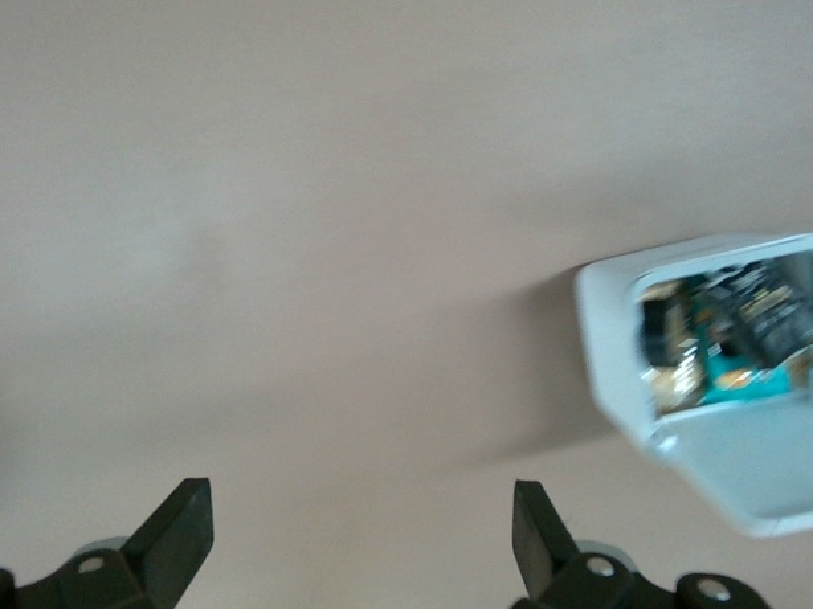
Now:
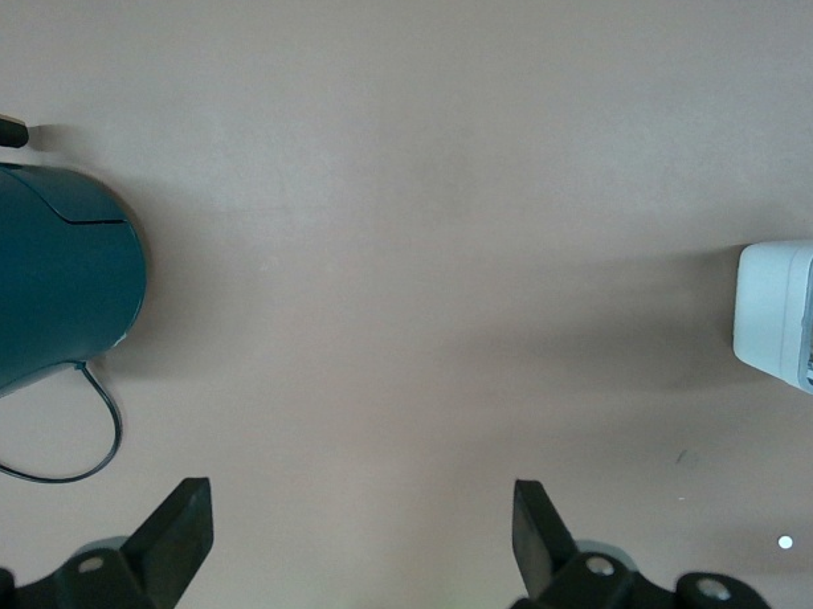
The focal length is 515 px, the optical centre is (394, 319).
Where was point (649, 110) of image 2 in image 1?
[419, 118]
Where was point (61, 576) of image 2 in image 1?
on the gripper
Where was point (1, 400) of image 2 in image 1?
out of view
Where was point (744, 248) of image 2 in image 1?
[578, 271]
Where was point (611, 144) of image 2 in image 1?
[382, 170]
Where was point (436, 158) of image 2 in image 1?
[171, 228]
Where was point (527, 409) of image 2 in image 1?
[363, 503]
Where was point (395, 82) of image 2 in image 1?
[96, 146]
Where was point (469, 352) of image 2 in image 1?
[275, 450]
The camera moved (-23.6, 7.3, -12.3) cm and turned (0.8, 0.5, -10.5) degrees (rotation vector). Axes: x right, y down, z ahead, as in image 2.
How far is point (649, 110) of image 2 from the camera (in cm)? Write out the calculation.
Match in image 1: (419, 118)
Lens distortion: small
Corrected for the turn = (419, 118) rotated by (-0.8, -0.5, 10.5) degrees = (450, 134)
Disparity in x = 450 − 649 = -199 px
Pixels from centre = 450 − 394 = 56 px
Depth = (focal length × move right − pixels from centre × move ahead) / disparity = (515 × (-23.6) − 56 × (-12.3)) / (-199) = (-12154 − (-688.8)) / (-199) = -11465.2 / (-199) = 57.6 cm
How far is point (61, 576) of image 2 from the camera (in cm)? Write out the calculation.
Match in image 1: it moves with the camera, so can't triangulate
Depth by eye ≈ 9.8 cm
